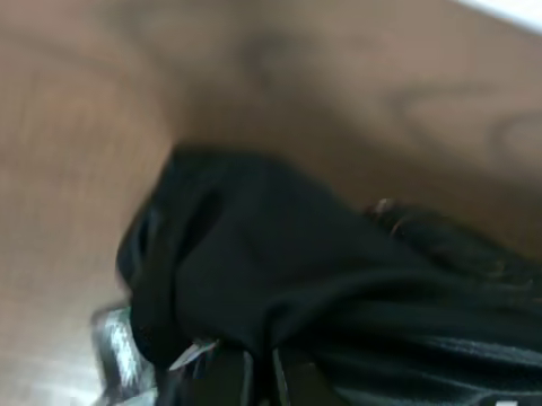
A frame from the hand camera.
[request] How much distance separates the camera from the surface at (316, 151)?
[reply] approx. 9.9 in
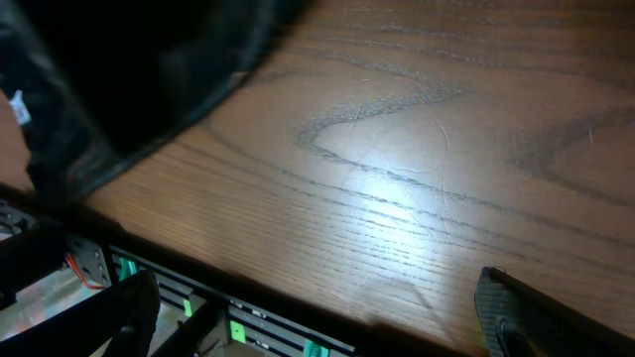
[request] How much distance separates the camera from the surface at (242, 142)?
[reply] approx. 10.2 in
